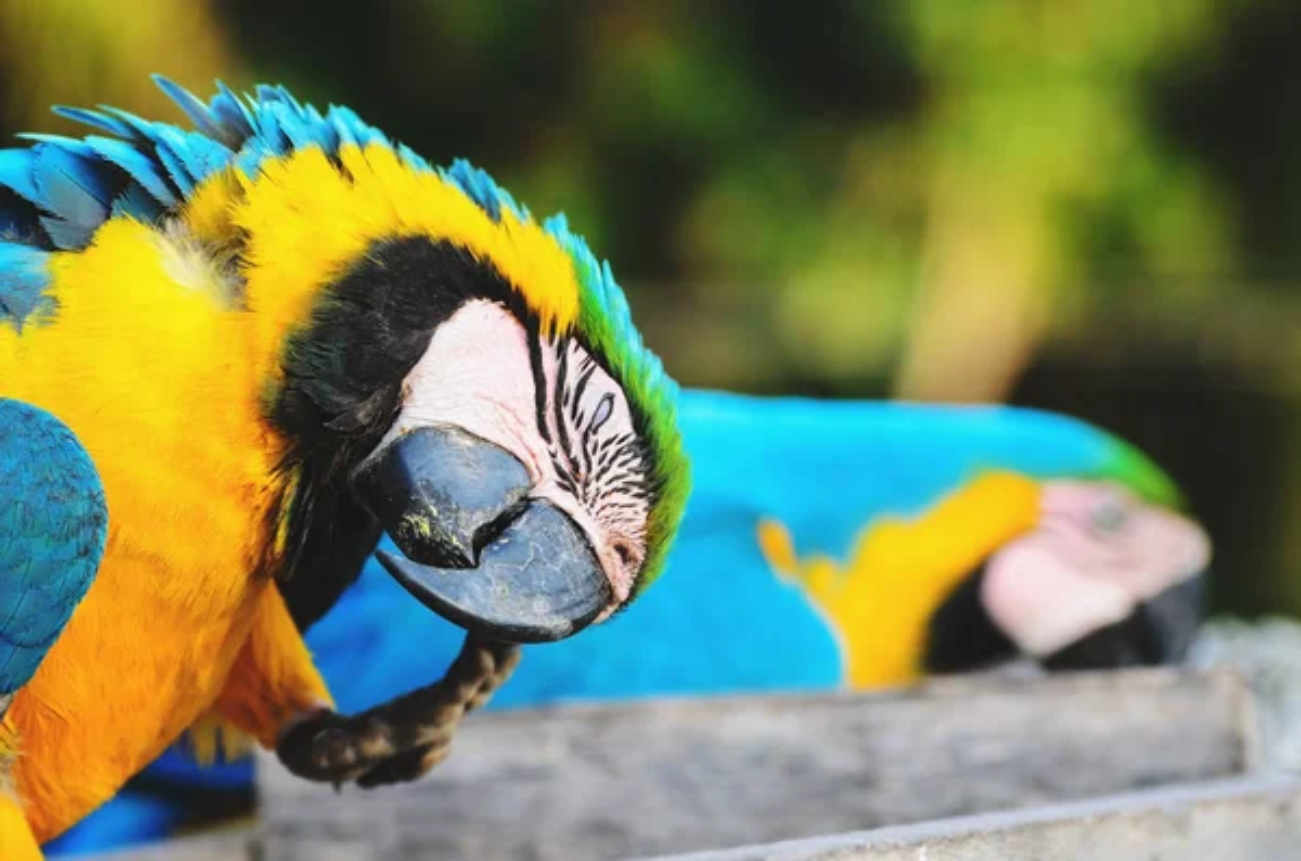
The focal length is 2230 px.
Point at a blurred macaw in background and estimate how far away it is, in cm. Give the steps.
Position in the image: (816, 573)
Endpoints: (53, 851), (1171, 495)
Size in the image = sqrt((1171 - 53)^2 + (851 - 495)^2) = 1173 px
True size ≈ 45.0 cm
Depth = focal length * true size / size in the image = 2230 * 45.0 / 1173 = 85.5 cm
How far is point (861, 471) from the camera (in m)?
0.872
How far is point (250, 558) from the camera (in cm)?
50.6
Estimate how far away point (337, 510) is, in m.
0.522
